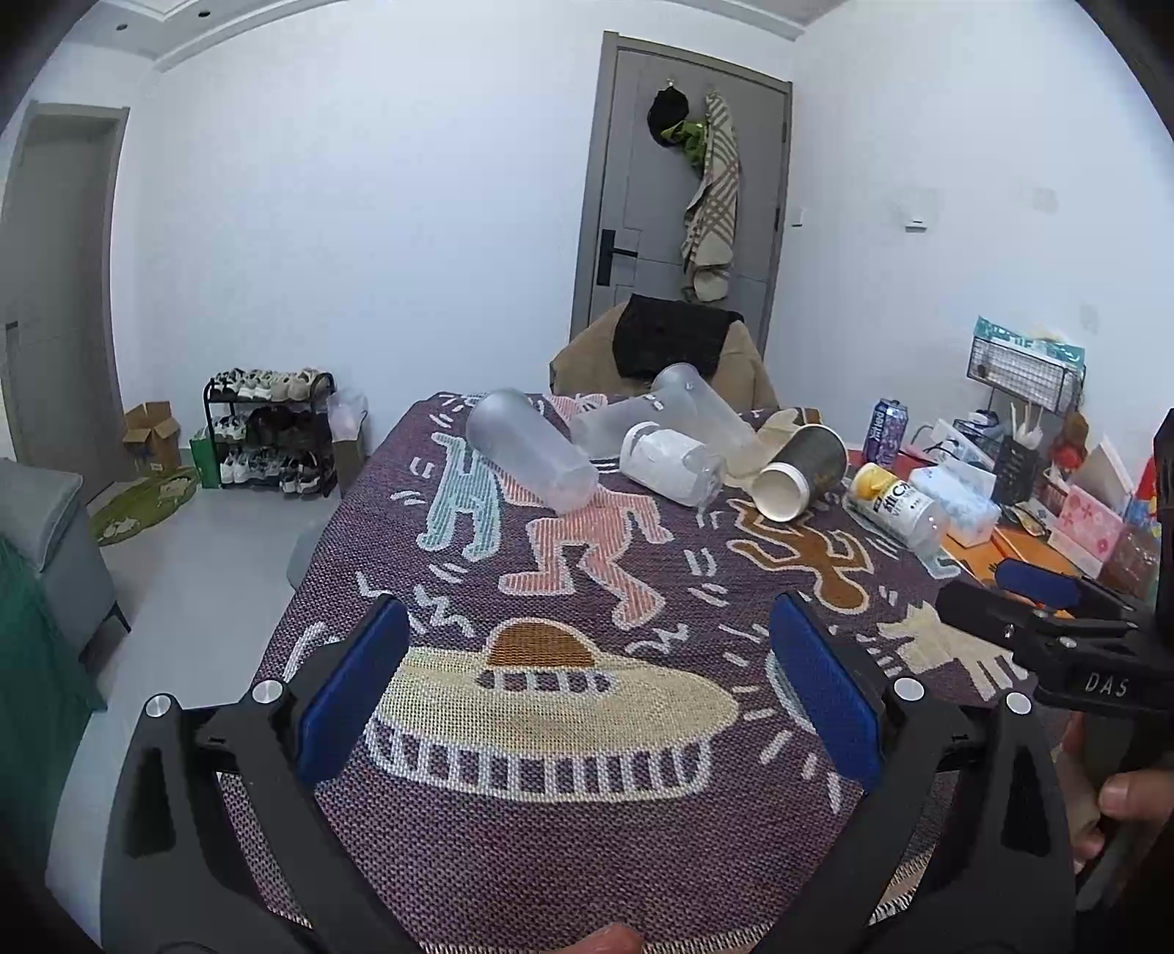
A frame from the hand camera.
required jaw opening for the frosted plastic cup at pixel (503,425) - 0.067 meters
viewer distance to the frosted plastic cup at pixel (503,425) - 0.467 meters
